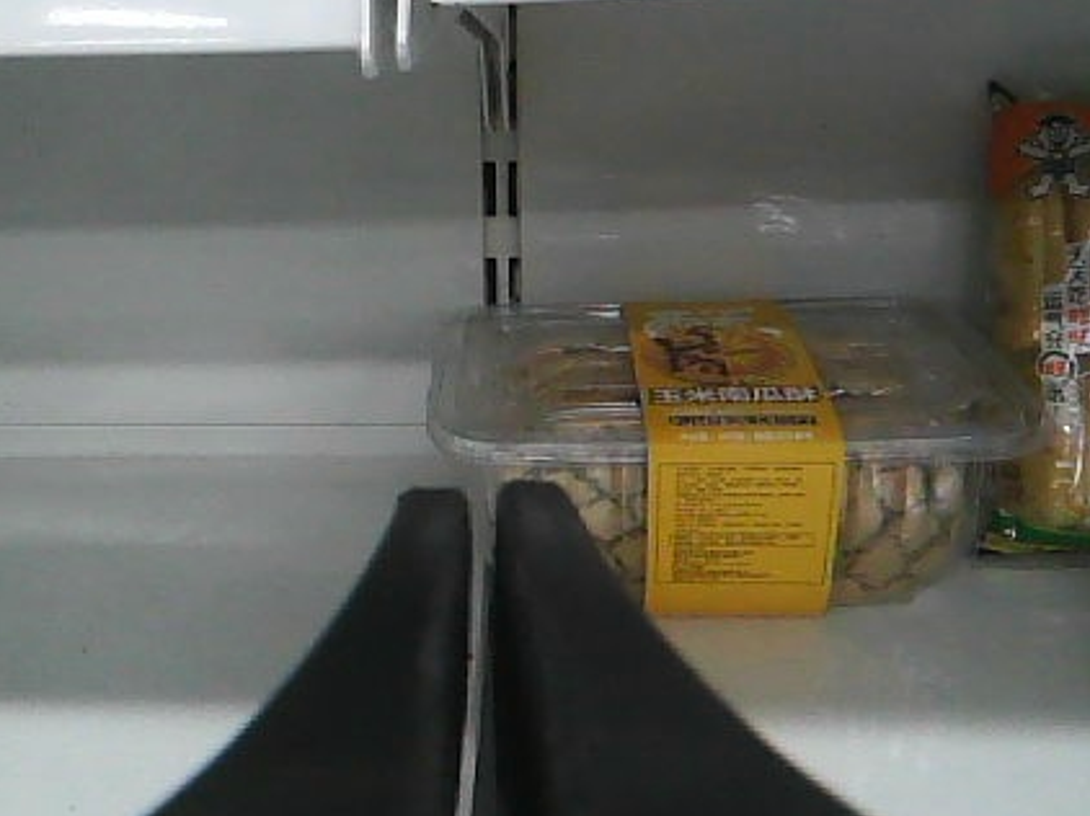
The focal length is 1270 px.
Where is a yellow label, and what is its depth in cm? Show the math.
Location: (737, 455)
Edges: (648, 463), (846, 450)
Size in pixels = √((846 − 648)² + (463 − 450)²) = 198 px
Physical size ≈ 7.5 cm
Distance = focal length × physical size ÷ size in pixels = 1270 × 7.5 ÷ 198 = 48.1 cm
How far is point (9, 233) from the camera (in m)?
0.66
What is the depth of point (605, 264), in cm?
64.5
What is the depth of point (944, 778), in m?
0.45
